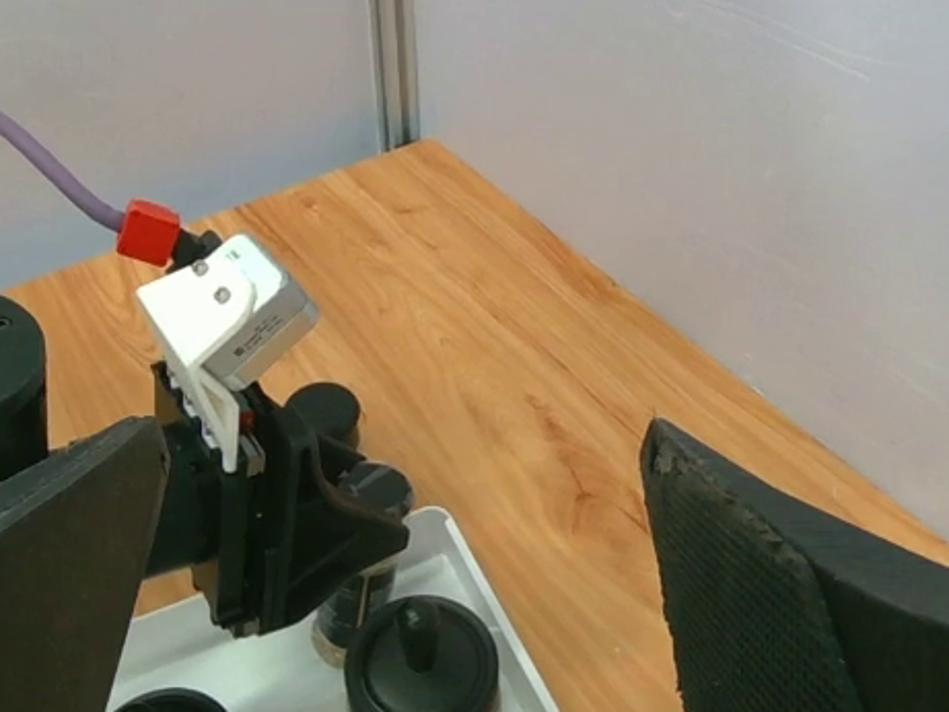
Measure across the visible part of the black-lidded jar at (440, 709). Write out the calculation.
Actual span: about 5.8 cm
Opposite edges: (348, 709), (499, 709)
Apparent span = 499 - 348 = 151 px
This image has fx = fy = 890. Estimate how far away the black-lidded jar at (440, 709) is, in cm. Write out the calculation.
Depth = focal length * actual span / apparent span = 890 * 5.8 / 151 = 34.2 cm
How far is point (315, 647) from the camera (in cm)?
47.0
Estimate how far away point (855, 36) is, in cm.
44.1
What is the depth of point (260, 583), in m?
0.35
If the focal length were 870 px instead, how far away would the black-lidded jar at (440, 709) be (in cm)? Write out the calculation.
Depth = focal length * actual span / apparent span = 870 * 5.8 / 151 = 33.4 cm
